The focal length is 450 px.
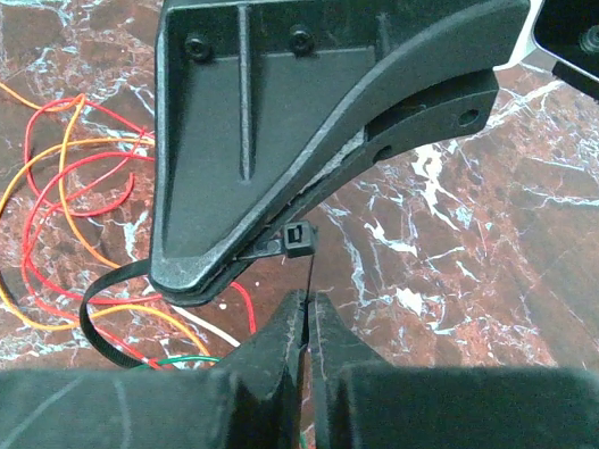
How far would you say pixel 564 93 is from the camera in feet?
1.59

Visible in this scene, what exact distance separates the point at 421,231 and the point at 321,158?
221mm

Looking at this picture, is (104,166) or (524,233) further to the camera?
(524,233)

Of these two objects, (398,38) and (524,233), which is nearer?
(398,38)

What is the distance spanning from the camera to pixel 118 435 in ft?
0.10

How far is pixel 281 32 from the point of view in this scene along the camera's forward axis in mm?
129

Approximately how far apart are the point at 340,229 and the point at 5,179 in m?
0.20

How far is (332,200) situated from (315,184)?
0.19m

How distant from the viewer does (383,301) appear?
283 mm

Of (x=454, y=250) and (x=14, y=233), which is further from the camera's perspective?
(x=454, y=250)

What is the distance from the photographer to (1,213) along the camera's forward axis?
9.32 inches

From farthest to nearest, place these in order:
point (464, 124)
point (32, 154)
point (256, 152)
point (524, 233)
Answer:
point (524, 233), point (32, 154), point (464, 124), point (256, 152)

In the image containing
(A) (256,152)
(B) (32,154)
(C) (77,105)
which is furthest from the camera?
(C) (77,105)

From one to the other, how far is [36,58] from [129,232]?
13.8 centimetres

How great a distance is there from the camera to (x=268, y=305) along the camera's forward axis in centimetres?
25.8

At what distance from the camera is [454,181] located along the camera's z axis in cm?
36.0

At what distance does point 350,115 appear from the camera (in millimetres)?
118

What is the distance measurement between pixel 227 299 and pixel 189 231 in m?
0.15

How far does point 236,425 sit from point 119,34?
344 mm

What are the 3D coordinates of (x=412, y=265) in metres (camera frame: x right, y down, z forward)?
(0.078, 0.028, 0.305)

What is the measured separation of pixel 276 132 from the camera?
0.403 ft

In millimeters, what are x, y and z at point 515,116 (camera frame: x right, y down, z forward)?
(211, -105, 433)

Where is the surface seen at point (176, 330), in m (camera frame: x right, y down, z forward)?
(-0.065, 0.056, 0.235)
